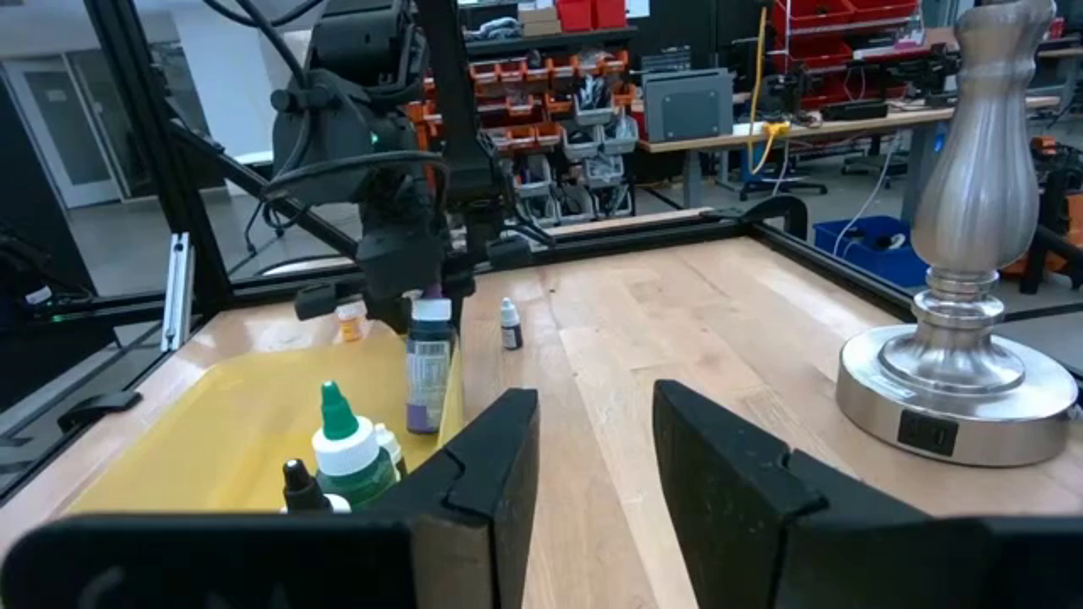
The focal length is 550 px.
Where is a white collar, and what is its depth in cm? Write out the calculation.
Location: (351, 454)
Edges: (317, 457), (376, 438)
Size in the image = sqrt((376 - 317)^2 + (457 - 438)^2) = 62 px
Physical size ≈ 2.6 cm
Depth = focal length * physical size / size in the image = 550 * 2.6 / 62 = 23.1 cm
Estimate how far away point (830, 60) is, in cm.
350.0
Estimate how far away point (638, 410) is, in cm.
40.7
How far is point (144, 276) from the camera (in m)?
3.002
